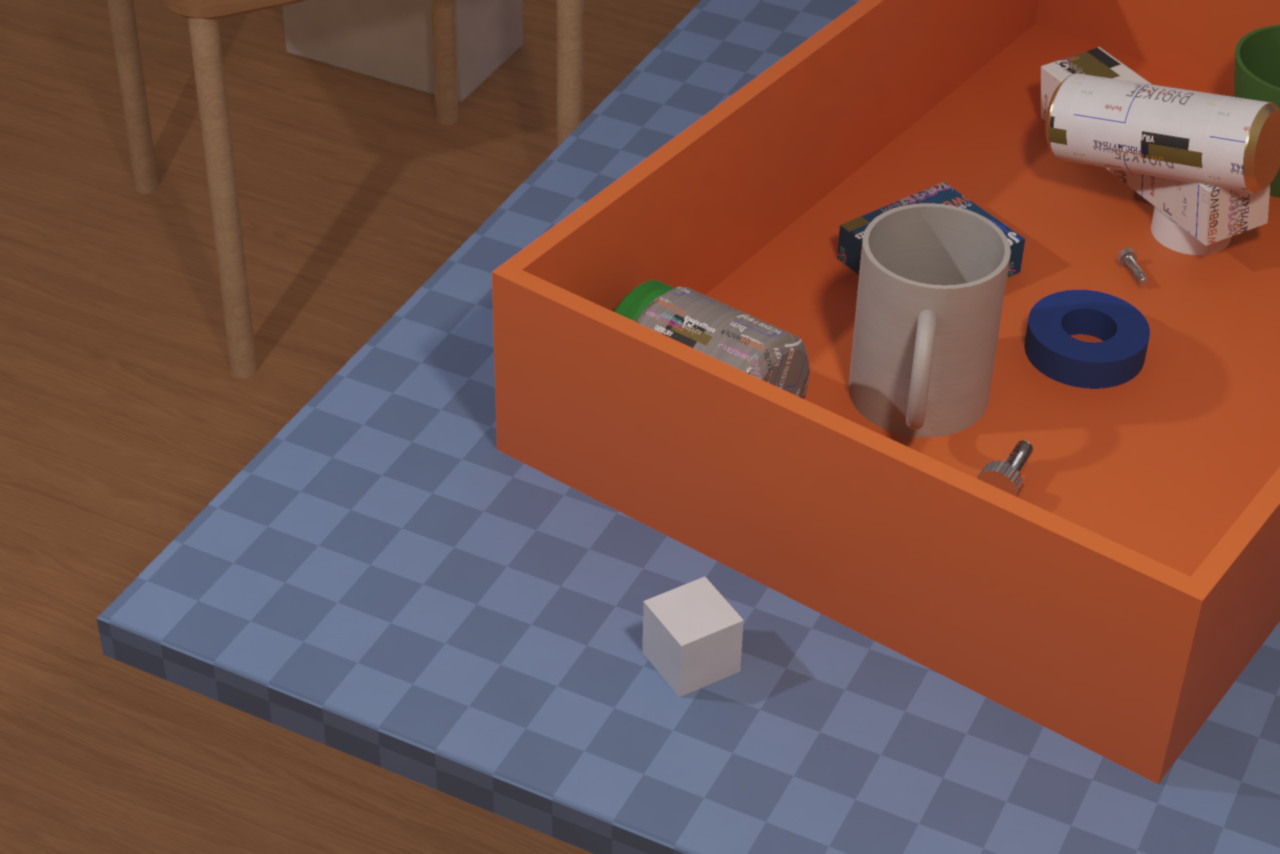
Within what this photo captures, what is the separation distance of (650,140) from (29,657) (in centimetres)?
93.5

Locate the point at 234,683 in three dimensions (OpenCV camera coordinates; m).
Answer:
(-0.200, 0.127, 1.140)

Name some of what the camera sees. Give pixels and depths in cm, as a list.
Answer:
- can [1165,132]: 135.2 cm

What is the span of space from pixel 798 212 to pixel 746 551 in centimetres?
32.3

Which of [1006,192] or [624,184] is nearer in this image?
[624,184]

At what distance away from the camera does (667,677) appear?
113.0 cm

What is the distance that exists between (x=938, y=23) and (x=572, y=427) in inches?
17.50

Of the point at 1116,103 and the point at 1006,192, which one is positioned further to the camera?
the point at 1006,192

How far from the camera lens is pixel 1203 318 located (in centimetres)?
136.4

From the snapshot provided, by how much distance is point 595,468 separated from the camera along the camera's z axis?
48.08 inches

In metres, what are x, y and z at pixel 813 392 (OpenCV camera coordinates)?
(0.098, -0.019, 1.304)

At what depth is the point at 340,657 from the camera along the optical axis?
1142mm

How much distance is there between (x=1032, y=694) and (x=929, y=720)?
0.051 metres

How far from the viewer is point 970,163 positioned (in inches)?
58.58

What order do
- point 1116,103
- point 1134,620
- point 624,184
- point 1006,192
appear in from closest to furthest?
point 1134,620 → point 624,184 → point 1116,103 → point 1006,192

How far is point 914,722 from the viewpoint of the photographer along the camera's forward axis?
3.658 ft

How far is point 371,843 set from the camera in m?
1.969

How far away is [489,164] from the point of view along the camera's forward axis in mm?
2777
